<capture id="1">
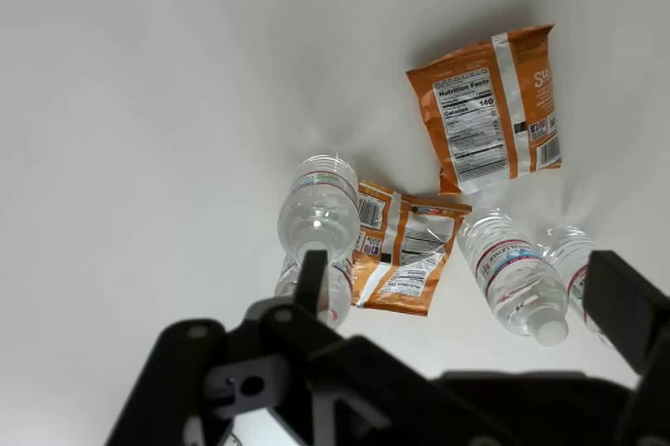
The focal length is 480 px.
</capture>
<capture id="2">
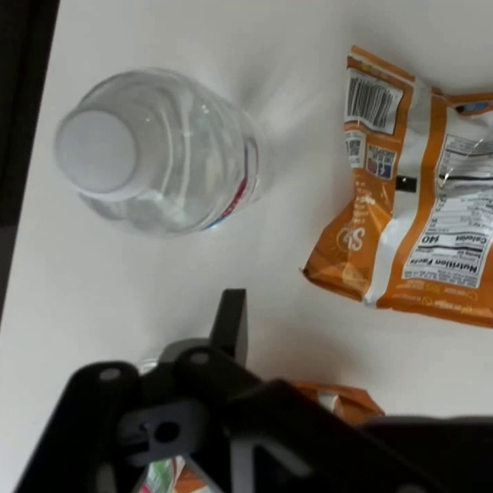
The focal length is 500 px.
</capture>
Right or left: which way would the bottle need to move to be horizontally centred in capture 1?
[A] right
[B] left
[B] left
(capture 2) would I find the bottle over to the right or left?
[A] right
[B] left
[B] left
